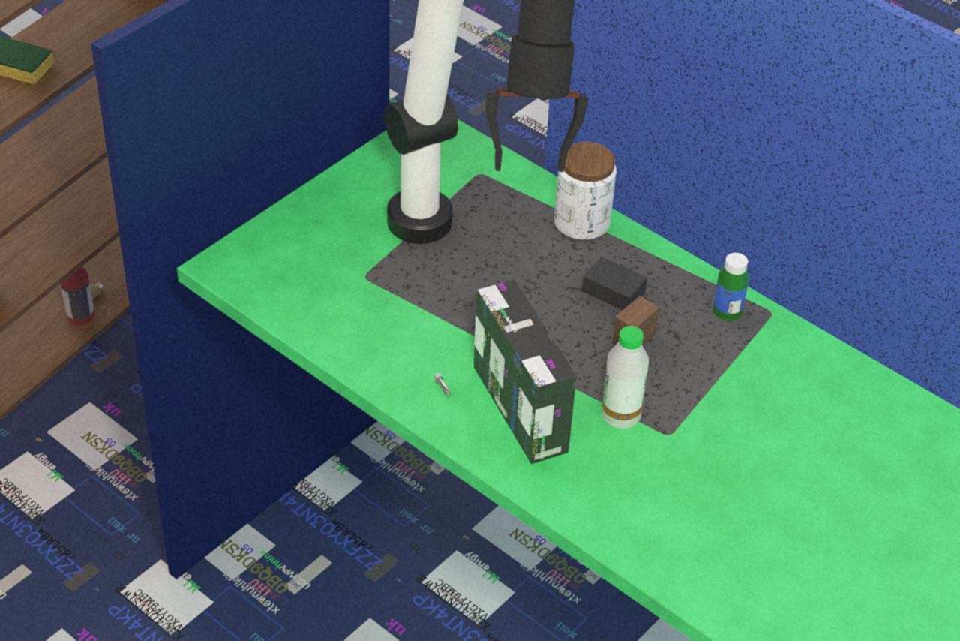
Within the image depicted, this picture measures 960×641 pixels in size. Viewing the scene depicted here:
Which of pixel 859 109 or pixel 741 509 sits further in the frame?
pixel 859 109

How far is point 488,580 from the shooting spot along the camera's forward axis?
3.167m

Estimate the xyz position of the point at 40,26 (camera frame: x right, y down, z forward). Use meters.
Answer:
(-0.812, -0.543, 3.264)

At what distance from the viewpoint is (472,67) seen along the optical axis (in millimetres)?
4254

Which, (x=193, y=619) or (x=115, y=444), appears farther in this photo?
(x=115, y=444)

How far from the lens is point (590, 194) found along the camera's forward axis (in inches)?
99.91

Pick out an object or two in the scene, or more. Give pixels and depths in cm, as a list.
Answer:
- bolt [440, 381]: 238.0 cm
- bottle [625, 380]: 227.9 cm

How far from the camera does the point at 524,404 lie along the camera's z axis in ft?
7.393

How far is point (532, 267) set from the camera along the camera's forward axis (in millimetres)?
2560

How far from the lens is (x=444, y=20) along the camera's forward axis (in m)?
2.280

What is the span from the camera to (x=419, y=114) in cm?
243.0

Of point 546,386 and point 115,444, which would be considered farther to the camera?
point 115,444

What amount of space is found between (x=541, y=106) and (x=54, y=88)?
4.467 feet

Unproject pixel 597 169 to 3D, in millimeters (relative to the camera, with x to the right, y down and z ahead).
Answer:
(168, -216, 2526)

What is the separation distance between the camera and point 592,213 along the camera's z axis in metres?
2.564

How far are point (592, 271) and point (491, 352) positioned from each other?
26.4 cm

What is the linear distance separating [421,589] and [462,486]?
0.252 metres

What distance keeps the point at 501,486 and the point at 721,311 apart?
0.444 metres
